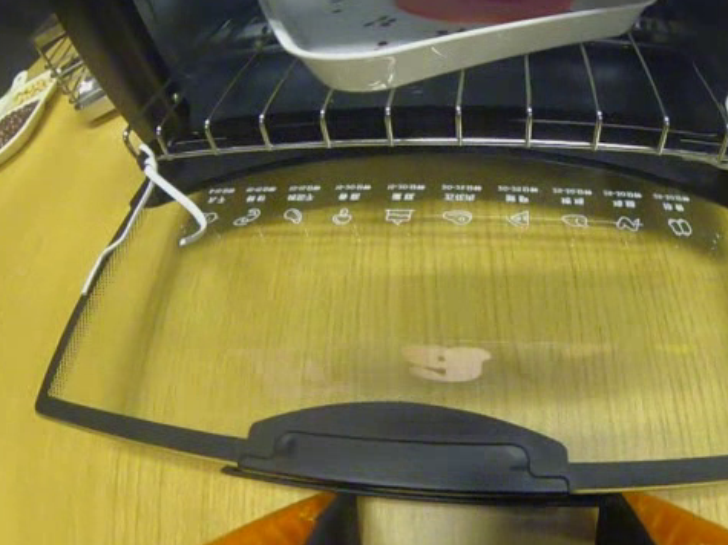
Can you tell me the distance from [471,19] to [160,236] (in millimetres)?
173

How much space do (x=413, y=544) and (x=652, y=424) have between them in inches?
3.45

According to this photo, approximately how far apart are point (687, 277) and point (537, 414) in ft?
0.288

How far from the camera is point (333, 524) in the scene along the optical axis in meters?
0.117

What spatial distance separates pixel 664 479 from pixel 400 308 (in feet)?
0.362

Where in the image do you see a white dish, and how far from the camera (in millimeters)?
(448, 20), 162 millimeters

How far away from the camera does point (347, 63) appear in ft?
0.465

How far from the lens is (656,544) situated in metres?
0.084

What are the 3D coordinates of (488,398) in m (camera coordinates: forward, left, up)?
(0.148, -0.038, -0.046)

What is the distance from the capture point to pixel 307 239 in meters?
0.204

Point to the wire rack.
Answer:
(442, 112)

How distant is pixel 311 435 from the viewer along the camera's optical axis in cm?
11.5

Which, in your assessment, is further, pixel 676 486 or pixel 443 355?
pixel 443 355

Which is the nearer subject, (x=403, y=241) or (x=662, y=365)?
(x=662, y=365)

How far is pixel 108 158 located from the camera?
286 mm

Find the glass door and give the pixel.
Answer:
(448, 326)

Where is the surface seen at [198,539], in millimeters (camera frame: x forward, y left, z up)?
(136, 63, -99)

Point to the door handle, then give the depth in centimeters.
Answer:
(406,450), 10.6 centimeters

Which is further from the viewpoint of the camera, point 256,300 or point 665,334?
point 256,300

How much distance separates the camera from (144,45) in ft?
0.540

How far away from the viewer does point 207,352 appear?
0.179 m
